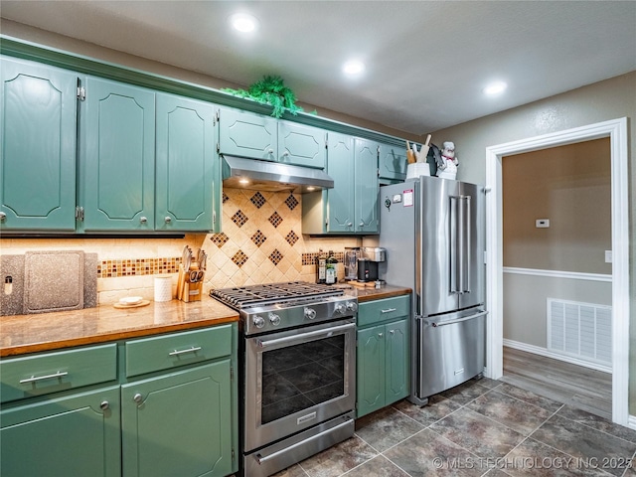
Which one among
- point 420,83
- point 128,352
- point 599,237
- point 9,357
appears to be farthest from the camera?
point 599,237

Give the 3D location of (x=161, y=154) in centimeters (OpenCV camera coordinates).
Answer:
(-94, -51, 196)

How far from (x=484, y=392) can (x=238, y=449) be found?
2.24 m

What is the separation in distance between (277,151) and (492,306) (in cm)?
251

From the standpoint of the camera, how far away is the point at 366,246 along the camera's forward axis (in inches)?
125

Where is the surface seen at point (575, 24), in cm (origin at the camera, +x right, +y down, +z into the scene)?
(146, -121, 184)

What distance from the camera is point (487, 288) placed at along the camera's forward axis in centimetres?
319

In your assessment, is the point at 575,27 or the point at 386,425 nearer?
the point at 575,27

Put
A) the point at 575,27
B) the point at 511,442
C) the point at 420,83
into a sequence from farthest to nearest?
the point at 420,83 > the point at 511,442 > the point at 575,27

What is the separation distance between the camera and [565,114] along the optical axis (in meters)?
2.70

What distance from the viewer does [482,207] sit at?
3.13 metres

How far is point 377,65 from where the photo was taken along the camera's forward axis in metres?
2.29

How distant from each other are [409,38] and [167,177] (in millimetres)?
1704

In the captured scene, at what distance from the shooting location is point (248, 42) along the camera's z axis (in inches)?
80.0

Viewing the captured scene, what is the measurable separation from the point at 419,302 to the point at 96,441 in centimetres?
223

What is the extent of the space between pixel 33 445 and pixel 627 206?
12.2 feet

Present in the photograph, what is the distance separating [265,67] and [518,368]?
3.79 m

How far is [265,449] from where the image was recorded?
1906mm

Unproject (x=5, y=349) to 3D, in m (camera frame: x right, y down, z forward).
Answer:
(-1.23, 0.43, 1.28)

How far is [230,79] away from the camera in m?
2.54

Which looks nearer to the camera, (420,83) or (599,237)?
(420,83)

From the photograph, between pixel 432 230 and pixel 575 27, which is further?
pixel 432 230

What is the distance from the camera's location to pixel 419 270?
105 inches
